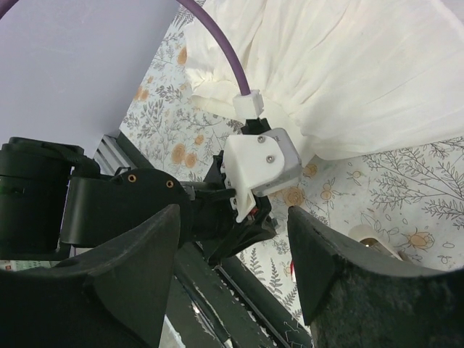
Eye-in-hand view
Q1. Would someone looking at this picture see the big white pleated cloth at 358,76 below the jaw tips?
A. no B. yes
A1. A.

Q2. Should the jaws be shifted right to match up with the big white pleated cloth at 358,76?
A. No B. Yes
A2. B.

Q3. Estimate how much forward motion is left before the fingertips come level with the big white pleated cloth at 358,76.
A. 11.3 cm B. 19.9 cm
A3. B.

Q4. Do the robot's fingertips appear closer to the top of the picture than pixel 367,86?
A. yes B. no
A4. B.

